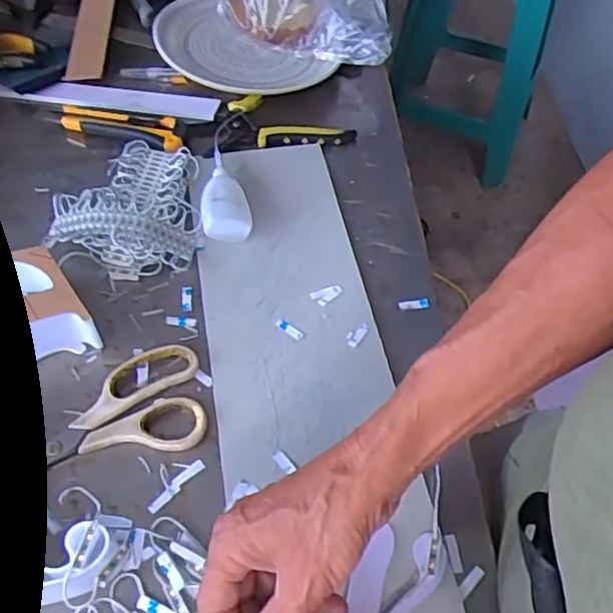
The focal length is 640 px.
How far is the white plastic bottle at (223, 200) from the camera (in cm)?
59.5
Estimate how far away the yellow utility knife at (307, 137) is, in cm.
66.0
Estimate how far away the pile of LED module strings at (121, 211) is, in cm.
58.1
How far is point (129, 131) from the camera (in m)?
0.647
